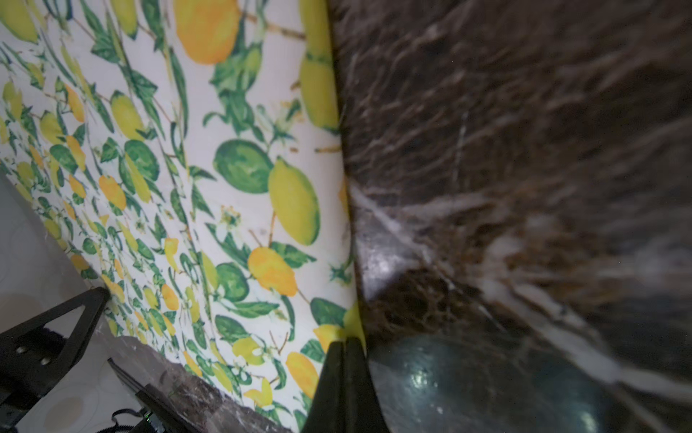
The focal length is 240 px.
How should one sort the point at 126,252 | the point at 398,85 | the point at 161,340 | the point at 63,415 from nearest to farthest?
the point at 398,85
the point at 126,252
the point at 161,340
the point at 63,415

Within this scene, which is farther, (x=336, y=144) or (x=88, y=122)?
(x=88, y=122)

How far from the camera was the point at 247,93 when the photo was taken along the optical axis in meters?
0.071

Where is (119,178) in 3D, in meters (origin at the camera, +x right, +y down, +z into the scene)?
(-0.141, -0.021, 0.152)

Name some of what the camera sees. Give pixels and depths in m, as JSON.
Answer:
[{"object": "lemon skirt", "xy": [224, 188], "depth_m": 0.090}]

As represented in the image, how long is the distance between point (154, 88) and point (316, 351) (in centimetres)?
12.6

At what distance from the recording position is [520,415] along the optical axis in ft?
0.234

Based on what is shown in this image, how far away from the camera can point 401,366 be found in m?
0.089

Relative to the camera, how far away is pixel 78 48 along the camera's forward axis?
0.120 meters

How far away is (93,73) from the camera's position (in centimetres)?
12.1

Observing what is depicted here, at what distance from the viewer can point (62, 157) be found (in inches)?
7.52

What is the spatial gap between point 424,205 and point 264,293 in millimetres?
77

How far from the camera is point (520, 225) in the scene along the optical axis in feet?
0.180

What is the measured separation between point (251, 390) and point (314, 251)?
0.418ft

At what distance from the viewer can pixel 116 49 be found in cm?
10.6

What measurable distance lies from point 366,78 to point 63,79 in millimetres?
191

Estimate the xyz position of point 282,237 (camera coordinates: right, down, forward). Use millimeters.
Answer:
(-22, 7, 86)

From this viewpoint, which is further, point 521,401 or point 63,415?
point 63,415
